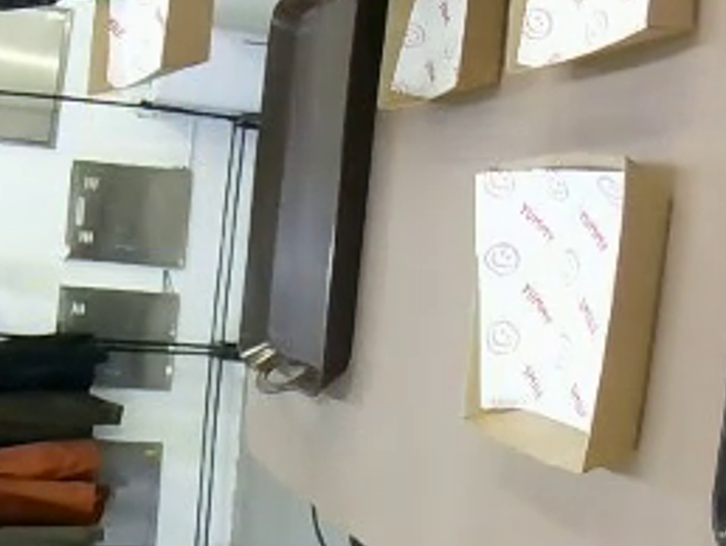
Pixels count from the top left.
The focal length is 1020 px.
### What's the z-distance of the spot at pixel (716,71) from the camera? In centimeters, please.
43.2 centimeters

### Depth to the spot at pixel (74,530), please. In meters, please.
3.938 meters

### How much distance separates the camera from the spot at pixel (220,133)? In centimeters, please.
446.3 centimeters

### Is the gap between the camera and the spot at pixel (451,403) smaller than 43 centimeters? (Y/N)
N

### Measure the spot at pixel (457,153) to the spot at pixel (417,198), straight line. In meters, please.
0.063 meters

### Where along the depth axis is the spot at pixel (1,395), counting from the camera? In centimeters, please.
394.2 centimeters

